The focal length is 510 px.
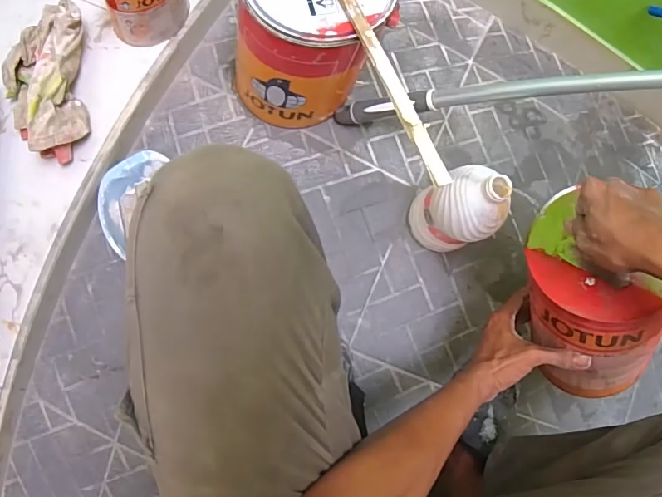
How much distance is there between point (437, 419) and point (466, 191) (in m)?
0.265

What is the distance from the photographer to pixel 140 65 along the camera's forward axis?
2.009 feet

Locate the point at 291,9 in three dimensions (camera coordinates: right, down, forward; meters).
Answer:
(-0.050, -0.241, 0.481)

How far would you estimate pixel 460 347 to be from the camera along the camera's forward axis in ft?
2.325

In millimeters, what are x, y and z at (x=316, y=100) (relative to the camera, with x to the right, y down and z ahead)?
(-23, -189, 640)

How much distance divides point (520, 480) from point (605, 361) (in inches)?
6.33

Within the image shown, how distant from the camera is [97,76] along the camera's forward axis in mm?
603

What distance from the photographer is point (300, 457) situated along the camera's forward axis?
32.2cm

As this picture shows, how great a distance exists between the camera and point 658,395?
759mm

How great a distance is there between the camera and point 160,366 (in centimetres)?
26.9

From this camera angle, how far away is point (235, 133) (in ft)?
2.313

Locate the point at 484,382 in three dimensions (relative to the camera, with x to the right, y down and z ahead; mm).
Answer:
(159, 143, 510)

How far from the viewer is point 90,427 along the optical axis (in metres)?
0.597

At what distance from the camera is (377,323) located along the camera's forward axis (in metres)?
0.694

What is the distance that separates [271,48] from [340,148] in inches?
9.54
